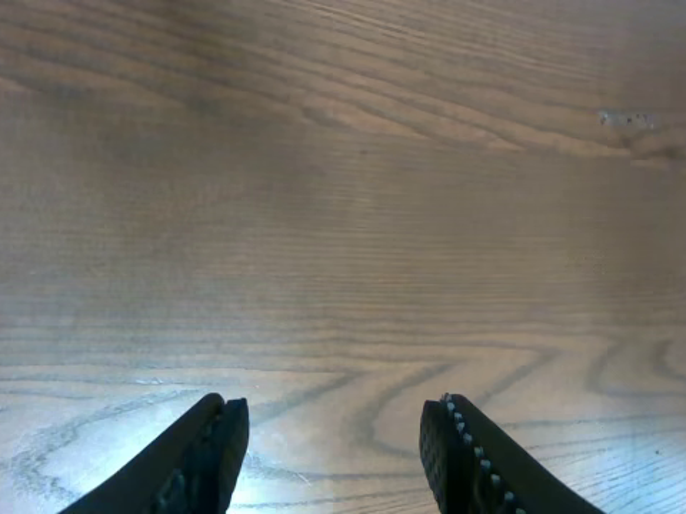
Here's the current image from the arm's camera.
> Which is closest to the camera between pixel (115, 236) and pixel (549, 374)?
pixel (115, 236)
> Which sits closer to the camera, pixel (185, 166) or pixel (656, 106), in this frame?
pixel (185, 166)
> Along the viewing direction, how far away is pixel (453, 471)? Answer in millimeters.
84 mm
